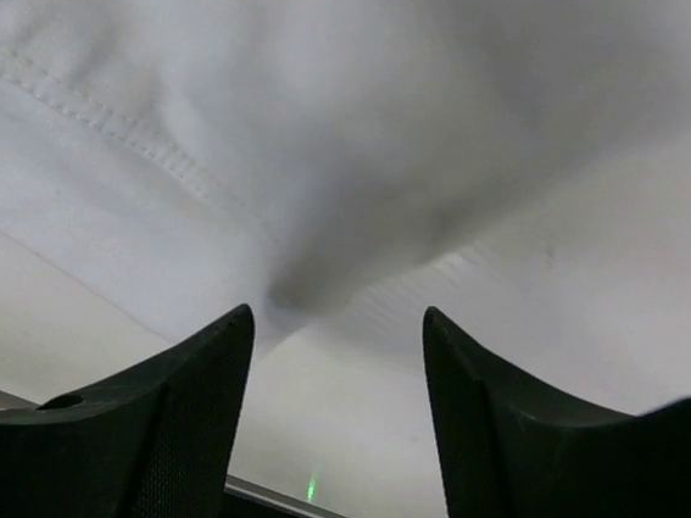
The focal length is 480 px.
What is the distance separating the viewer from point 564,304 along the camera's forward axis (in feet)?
0.604

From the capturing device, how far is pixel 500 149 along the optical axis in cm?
13.9

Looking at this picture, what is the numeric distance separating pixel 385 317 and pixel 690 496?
16.1 centimetres

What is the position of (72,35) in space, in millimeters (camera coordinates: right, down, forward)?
(-70, -57, 123)

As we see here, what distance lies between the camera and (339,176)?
0.148m

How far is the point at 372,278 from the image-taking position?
0.589ft

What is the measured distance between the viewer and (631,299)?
181 mm

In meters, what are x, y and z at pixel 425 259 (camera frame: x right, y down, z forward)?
(0.029, 0.000, 0.171)

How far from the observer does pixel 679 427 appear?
0.114 ft

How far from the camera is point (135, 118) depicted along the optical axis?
0.138m

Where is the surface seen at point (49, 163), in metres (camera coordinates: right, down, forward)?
(-0.093, -0.030, 0.150)

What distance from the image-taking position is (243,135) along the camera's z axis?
0.140 meters

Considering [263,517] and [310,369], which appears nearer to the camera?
[310,369]

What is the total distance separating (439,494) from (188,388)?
0.279 metres

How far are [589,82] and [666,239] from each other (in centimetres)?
7.0

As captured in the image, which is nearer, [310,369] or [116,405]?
[116,405]

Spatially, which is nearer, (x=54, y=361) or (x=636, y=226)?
(x=636, y=226)

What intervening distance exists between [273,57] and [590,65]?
3.24 inches

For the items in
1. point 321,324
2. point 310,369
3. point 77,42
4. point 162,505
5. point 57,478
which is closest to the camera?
point 57,478

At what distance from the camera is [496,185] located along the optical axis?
148 millimetres

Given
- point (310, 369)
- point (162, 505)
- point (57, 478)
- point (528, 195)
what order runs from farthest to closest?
1. point (310, 369)
2. point (528, 195)
3. point (162, 505)
4. point (57, 478)

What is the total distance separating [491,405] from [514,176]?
91mm

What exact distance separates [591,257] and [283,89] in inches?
4.71
